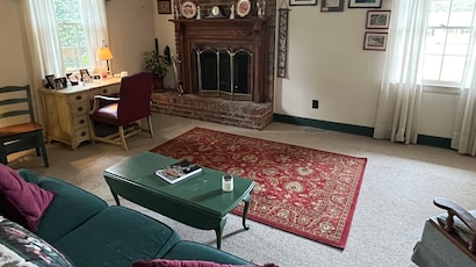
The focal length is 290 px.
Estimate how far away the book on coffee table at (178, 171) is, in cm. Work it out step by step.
Edge pixels: (154, 173), (202, 169)
True size ≈ 33.9 cm
Size in the image = √((202 − 154)² + (173 − 169)²) = 48 px
Distance from the camera = focal length × true size ÷ size in the image = 290 × 33.9 ÷ 48 = 204.8 cm
